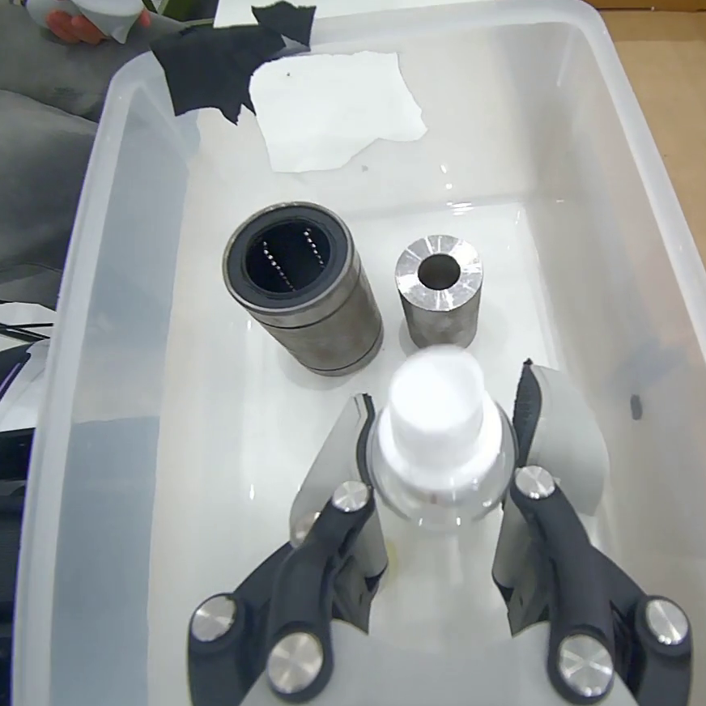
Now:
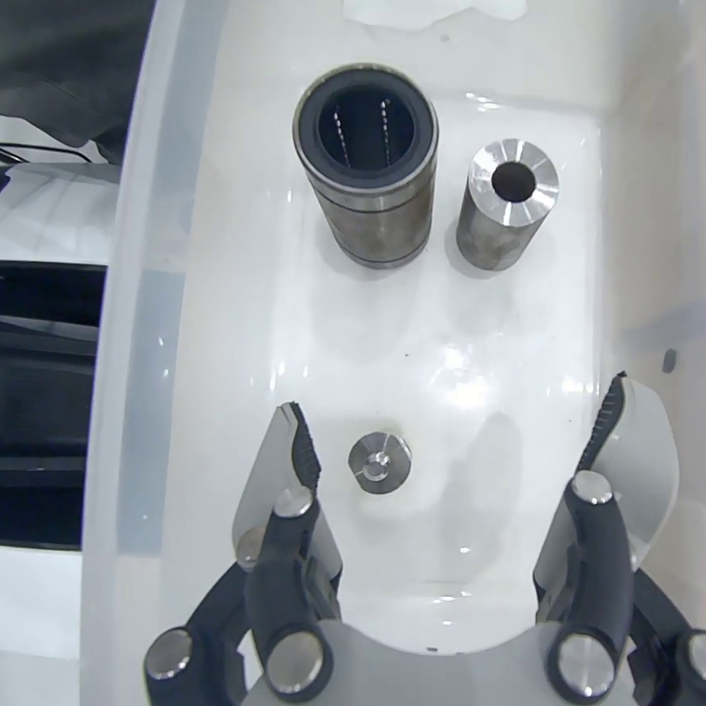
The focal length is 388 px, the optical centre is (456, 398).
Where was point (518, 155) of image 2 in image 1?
[439, 248]
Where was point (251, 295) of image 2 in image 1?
[220, 426]
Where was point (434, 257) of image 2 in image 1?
[391, 355]
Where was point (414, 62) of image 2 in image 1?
[343, 194]
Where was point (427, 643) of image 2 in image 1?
out of view
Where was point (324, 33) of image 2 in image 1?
[261, 187]
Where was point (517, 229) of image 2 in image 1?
[451, 312]
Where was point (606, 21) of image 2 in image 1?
[500, 118]
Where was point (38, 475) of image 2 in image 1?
hidden
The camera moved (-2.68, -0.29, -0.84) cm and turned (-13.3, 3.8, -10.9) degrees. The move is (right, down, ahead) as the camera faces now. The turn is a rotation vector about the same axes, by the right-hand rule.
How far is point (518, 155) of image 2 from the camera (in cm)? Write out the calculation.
Same point in image 1: (439, 248)
Lens distortion: small
Without the rotation = (439, 248) rotated by (13.3, -3.8, 10.9) degrees = (451, 129)
Disparity in x = 451 - 518 = -67 px
Pixels from centre = 451 - 456 = -5 px
Depth = (focal length * move right - pixels from centre * move ahead) / disparity = (388 * (-2.68) - (-5) * (-0.84)) / (-67) = (-1039.84 - 4.2) / (-67) = -1044.04 / (-67) = 15.6 cm
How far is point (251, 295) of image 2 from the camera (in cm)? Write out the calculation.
Same point in image 1: (220, 426)
Lens distortion: small
Without the rotation = (220, 426) rotated by (13.3, -3.8, 10.9) degrees = (185, 284)
Disparity in x = 185 - 251 = -66 px
Pixels from centre = 185 - 456 = -271 px
Depth = (focal length * move right - pixels from centre * move ahead) / disparity = (388 * (-2.68) - (-271) * (-0.84)) / (-66) = (-1039.84 - 227.64) / (-66) = -1267.48 / (-66) = 19.2 cm
